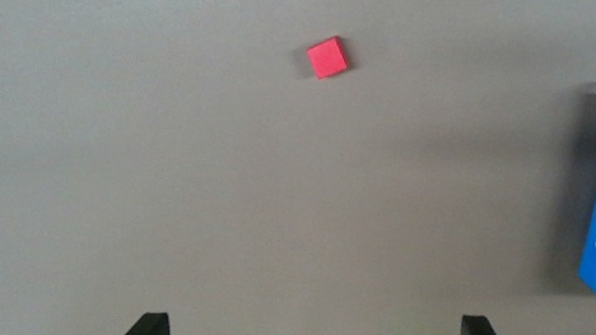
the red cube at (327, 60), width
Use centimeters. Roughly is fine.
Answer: 4
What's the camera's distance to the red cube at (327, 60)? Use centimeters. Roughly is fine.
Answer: 54
